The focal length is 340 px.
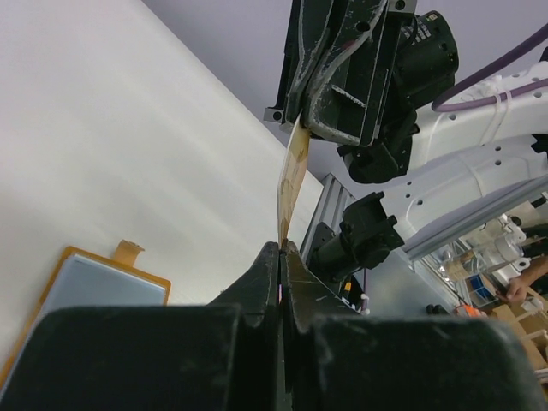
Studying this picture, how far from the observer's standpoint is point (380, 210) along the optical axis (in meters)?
0.478

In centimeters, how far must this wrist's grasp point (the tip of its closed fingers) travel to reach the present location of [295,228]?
43.9

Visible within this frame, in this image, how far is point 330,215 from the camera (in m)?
0.697

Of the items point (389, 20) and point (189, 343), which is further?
point (389, 20)

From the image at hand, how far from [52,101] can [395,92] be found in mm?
377

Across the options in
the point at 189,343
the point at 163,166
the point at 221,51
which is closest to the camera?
the point at 189,343

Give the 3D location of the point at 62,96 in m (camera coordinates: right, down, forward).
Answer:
(-0.260, -0.133, 0.400)

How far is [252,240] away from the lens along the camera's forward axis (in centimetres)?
48.6

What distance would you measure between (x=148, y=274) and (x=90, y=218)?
0.081 metres

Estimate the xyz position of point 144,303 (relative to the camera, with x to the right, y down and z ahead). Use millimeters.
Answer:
(-127, 92, 314)

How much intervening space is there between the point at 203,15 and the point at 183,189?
46.7 cm

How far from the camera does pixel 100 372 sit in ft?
0.100

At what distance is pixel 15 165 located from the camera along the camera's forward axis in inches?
12.34

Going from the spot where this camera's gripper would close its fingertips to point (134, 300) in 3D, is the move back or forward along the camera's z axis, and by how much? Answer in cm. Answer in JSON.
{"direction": "forward", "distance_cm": 16.0}

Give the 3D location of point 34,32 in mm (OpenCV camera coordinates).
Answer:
(-315, -223, 427)

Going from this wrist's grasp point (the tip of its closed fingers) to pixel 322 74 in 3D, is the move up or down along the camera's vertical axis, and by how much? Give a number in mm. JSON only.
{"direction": "up", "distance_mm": 82}

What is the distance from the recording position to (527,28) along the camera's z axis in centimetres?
56.4

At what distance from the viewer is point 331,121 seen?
18.8cm

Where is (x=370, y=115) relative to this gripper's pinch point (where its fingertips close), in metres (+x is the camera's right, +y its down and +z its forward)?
(0.057, -0.077, 0.062)

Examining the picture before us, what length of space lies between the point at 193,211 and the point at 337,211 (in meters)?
0.380

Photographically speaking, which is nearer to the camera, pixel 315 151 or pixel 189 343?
pixel 189 343

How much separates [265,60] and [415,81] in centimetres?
51.6

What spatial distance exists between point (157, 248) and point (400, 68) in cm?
29.9

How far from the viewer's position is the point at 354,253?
19.30 inches

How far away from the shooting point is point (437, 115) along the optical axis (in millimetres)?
338

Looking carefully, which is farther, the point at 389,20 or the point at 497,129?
the point at 497,129

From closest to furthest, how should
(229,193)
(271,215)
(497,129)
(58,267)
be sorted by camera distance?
(58,267) < (497,129) < (229,193) < (271,215)
